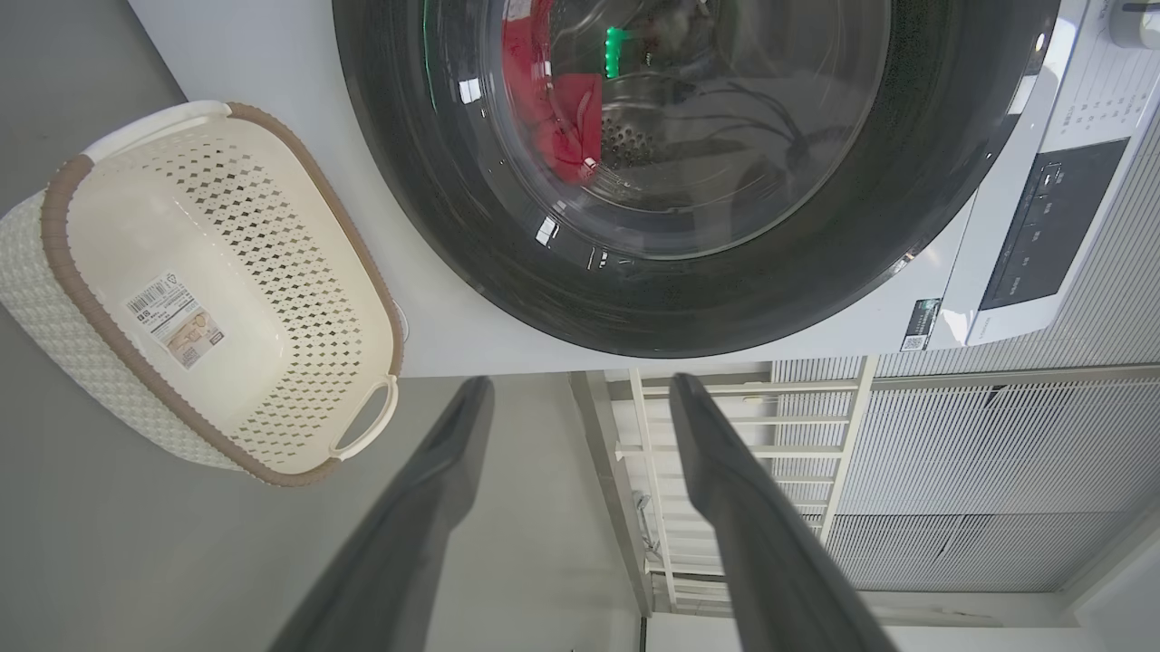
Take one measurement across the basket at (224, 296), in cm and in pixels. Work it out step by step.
True size ≈ 23.9 cm
Edge pixels: (101, 403), (337, 199)
Size in the image = √((337 − 101)² + (403 − 199)²) = 312 px
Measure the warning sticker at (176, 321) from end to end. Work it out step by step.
True size ≈ 7.6 cm
Edge pixels: (147, 287), (205, 354)
Size in the image = √((205 − 147)² + (354 − 287)²) = 89 px
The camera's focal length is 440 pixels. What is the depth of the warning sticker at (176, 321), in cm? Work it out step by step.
Depth = focal length × true size ÷ size in the image = 440 × 7.6 ÷ 89 = 37.6 cm
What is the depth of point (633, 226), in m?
0.42
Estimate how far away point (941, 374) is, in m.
1.32
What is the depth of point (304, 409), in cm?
43.8
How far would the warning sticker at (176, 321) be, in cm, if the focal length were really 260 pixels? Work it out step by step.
Depth = focal length × true size ÷ size in the image = 260 × 7.6 ÷ 89 = 22.2 cm
